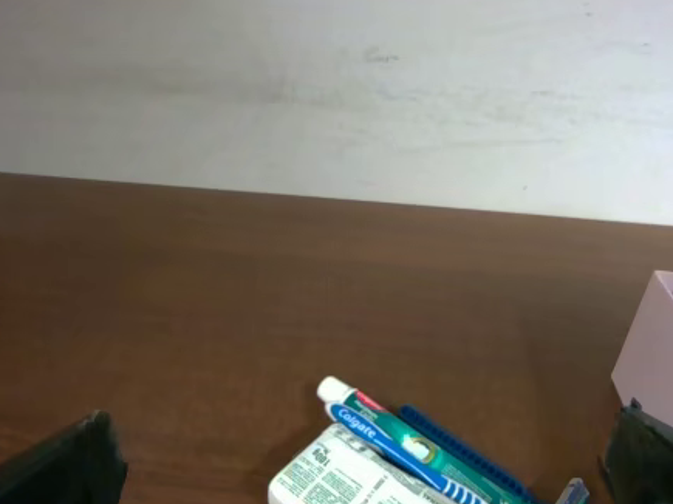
1. Depth reading at the point at 599,187?
A) 57.9 cm
B) 29.7 cm
C) 112.8 cm
D) 219.6 cm
A
2. What's the distance from my viewpoint to the point at 344,113?
A) 58.2 cm
B) 112.2 cm
A
3. Does the point at 468,486 appear closer to the camera than the point at 167,296 in this picture?
A) Yes
B) No
A
